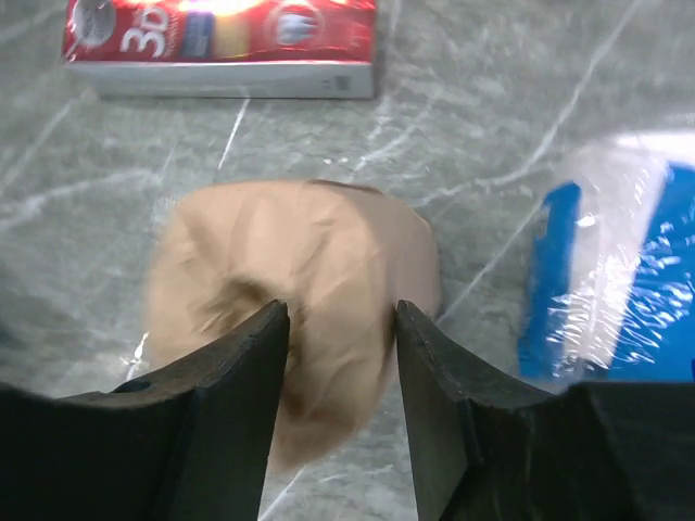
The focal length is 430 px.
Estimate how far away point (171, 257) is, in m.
0.16
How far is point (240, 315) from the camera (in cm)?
15.5
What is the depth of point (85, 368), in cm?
27.6
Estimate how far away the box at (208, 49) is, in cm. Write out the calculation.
True size ≈ 19.6 cm
Edge pixels: (63, 49), (375, 49)
Size in pixels = 375 − 63 = 312 px
Depth = focal length × true size ÷ size in pixels = 430 × 19.6 ÷ 312 = 27.0 cm
